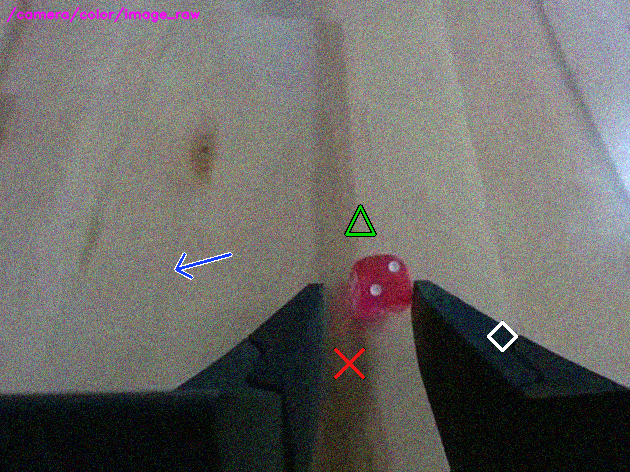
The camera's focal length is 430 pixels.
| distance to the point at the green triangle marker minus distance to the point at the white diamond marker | 58 mm |
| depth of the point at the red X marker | 112 mm |
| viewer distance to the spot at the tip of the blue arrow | 120 mm |
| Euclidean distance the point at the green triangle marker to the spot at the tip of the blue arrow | 55 mm |
